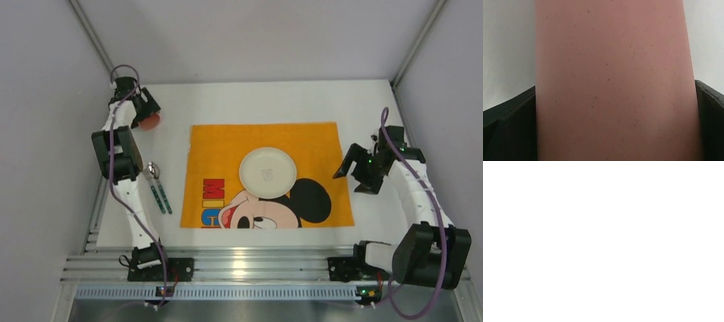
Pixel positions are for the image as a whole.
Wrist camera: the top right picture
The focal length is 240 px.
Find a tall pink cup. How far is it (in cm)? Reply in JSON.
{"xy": [610, 19], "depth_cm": 9.3}
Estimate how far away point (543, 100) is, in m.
0.100
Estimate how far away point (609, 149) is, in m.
0.085
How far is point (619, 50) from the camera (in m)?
0.091
